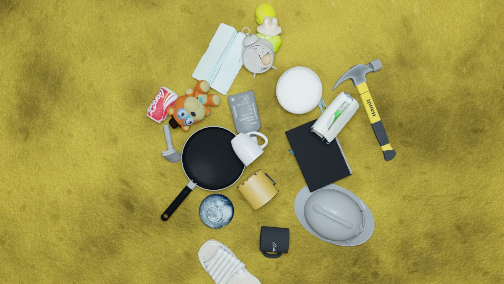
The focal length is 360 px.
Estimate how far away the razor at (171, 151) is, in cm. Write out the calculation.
Edges: (163, 125), (177, 162)
Real size across the line of sight ~ 12.5 cm
Apparent size = sqrt((177 - 163)**2 + (162 - 125)**2) = 40 px
Distance from the camera = focal length * real size / apparent size = 360 * 12.5 / 40 = 112.5 cm
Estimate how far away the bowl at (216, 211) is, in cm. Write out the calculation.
Edges: (199, 211), (234, 211)
Real size across the line of sight ~ 11.2 cm
Apparent size = 234 - 199 = 35 px
Distance from the camera = focal length * real size / apparent size = 360 * 11.2 / 35 = 115.2 cm
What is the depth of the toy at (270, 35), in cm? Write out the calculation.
Edges: (274, 17), (274, 52)
Real size across the line of sight ~ 11.1 cm
Apparent size = 52 - 17 = 35 px
Distance from the camera = focal length * real size / apparent size = 360 * 11.1 / 35 = 114.2 cm
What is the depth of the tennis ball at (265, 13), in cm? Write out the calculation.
Edges: (254, 18), (274, 8)
Real size across the line of sight ~ 6.8 cm
Apparent size = sqrt((274 - 254)**2 + (18 - 8)**2) = 22 px
Distance from the camera = focal length * real size / apparent size = 360 * 6.8 / 22 = 111.3 cm
